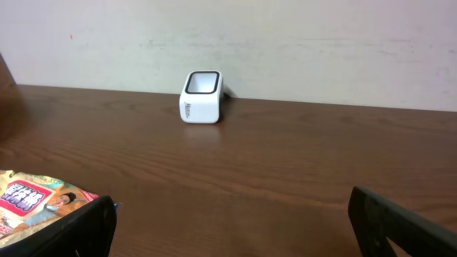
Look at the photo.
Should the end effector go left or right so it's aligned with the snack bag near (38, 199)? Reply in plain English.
To grasp the snack bag near (38, 199), the jaws have to slide left.

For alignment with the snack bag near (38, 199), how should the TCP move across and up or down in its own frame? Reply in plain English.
Aligning the claw with the snack bag near (38, 199) in gripper coordinates takes 24.1 centimeters to the left and 13.5 centimeters down.

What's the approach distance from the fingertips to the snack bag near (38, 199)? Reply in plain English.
The forward distance from the fingertips along the approach axis to the snack bag near (38, 199) is 15.5 centimeters.

